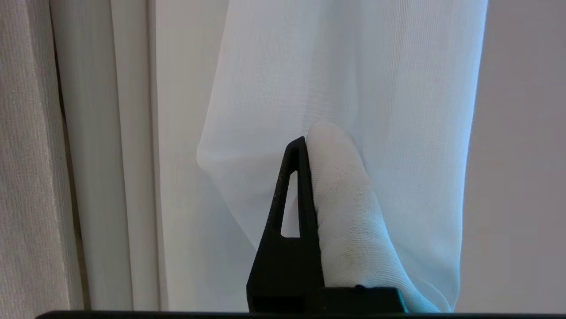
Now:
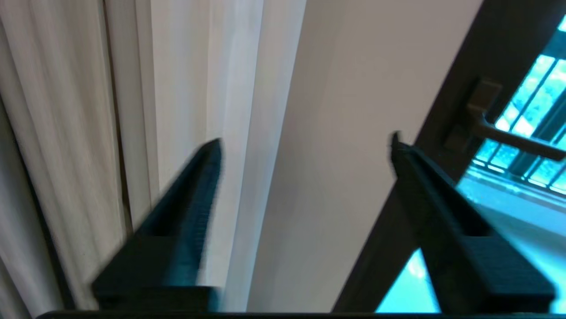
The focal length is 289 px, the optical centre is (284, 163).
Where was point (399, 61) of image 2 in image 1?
out of view
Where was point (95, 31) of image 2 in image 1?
[63, 296]
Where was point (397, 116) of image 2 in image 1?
out of view
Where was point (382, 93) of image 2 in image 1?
out of view
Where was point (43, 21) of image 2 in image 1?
out of view
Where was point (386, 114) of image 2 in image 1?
out of view
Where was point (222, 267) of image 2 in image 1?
out of view
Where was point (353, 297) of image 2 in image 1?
out of view
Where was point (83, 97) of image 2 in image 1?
out of view
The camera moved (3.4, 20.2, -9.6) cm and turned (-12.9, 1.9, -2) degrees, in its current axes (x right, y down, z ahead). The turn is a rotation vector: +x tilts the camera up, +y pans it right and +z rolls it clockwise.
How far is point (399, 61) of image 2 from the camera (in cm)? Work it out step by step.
In image 1: out of view, so can't triangulate
Depth ~ 33.4 cm
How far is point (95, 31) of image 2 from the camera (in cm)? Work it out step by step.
In image 1: (63, 296)
Lens distortion: small
Without the rotation = (63, 296) rotated by (12.9, -1.9, 2) degrees = (61, 218)
Parallax in y = 218 - 31 = 187 px
Pixels from centre = 218 - 163 = 55 px
Depth = (focal length * move down - pixels from centre * move ahead) / parallax = (289 * 20.2 - 55 * (-9.6)) / 187 = (5837.8 - (-528)) / 187 = 6365.8 / 187 = 34.0 cm
